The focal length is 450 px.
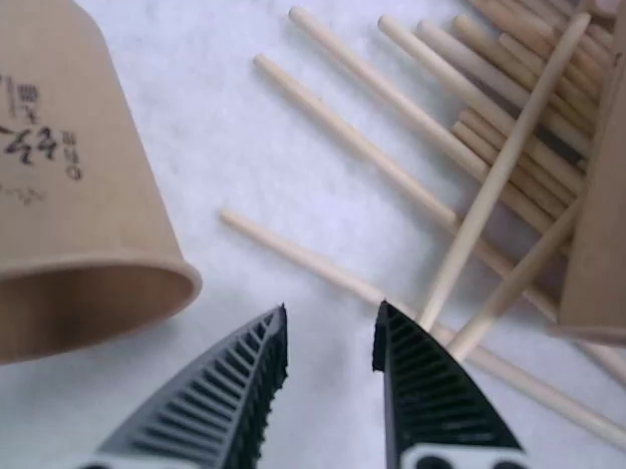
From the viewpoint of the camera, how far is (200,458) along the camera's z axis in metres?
0.076

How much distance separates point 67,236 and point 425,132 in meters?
0.110

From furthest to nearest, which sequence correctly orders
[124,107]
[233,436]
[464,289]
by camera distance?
1. [464,289]
2. [124,107]
3. [233,436]

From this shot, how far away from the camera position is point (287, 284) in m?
0.145

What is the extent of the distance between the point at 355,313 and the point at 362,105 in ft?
0.227

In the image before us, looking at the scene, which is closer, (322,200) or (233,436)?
(233,436)

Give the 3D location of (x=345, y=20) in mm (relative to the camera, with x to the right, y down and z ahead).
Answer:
(11, -75, 159)

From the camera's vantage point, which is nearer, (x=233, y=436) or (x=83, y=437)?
(x=233, y=436)

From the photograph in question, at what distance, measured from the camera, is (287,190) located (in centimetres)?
15.0

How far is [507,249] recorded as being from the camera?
14.1 centimetres

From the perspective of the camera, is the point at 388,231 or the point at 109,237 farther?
the point at 388,231

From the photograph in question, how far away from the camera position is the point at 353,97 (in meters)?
0.154

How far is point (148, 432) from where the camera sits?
0.081 m

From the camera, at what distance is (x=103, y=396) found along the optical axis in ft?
0.472

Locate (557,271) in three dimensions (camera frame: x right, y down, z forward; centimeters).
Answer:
(7.5, 1.1, 14.0)

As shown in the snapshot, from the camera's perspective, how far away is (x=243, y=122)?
15.6 centimetres

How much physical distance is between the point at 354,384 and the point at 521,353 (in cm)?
5.1

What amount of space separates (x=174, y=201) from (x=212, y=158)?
0.019m

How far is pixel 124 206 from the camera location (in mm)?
95

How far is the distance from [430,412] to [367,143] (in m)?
0.090

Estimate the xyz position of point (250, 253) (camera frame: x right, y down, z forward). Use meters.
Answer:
(-0.020, 0.006, 0.148)

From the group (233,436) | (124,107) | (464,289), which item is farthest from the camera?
(464,289)

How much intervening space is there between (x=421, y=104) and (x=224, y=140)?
0.222 ft
